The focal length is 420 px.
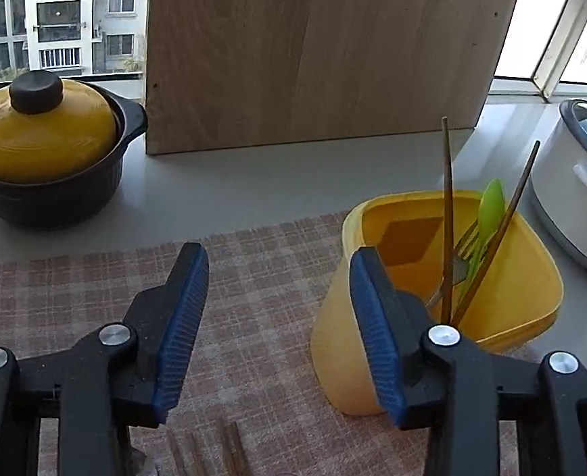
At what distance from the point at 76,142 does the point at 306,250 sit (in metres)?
0.230

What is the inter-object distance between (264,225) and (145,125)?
0.495 feet

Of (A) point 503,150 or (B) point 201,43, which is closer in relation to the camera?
(B) point 201,43

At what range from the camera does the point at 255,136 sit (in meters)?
0.484

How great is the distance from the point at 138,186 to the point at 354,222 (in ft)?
0.856

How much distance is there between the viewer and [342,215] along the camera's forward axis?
445 millimetres

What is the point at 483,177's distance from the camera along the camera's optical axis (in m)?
0.569

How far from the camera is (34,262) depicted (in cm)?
31.1

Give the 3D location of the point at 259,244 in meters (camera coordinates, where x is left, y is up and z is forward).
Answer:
(0.032, -0.006, 0.392)

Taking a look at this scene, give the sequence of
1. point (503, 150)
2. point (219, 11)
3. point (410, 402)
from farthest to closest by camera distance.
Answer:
1. point (503, 150)
2. point (219, 11)
3. point (410, 402)

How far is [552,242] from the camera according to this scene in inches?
19.77

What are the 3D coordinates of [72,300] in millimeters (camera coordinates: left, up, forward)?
(176, -58, 303)

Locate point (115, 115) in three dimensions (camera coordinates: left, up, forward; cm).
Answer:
(16.7, 11.0, 35.3)

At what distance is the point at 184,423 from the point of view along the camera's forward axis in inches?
10.54

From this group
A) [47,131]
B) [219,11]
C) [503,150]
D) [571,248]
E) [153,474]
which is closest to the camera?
[153,474]

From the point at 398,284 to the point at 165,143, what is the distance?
288mm

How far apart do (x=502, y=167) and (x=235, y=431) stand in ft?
1.826

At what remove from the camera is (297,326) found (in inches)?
13.57

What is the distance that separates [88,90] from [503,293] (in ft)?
1.313

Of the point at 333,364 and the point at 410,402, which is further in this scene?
the point at 333,364

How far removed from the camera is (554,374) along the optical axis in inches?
2.73

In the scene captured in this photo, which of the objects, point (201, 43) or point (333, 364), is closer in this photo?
point (333, 364)

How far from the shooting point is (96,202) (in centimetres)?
35.0
